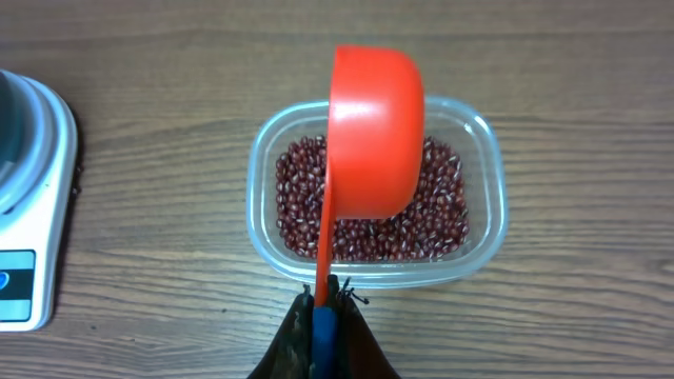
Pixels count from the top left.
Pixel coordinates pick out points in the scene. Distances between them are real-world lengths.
Query: How far is the point at column 431, row 80 from the point at column 321, row 105? Reply in plain English.
Result: As the crow flies, the point at column 431, row 80 to the point at column 321, row 105 is 134mm.
Query: Tell me how far into the scene the point at column 500, row 107 sits, measured from the camera. Reply in plain English.
Result: The range from the camera to the point at column 500, row 107 is 297mm.
Query: Given 410mm, is the point at column 264, row 267 nearer the camera than that? Return a boolean.
Result: True
